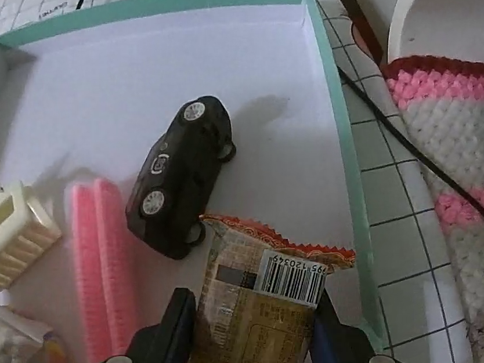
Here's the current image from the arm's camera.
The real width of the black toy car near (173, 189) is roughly 0.032 m.
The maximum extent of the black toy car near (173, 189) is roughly 0.069 m.
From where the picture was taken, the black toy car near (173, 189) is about 0.138 m away.
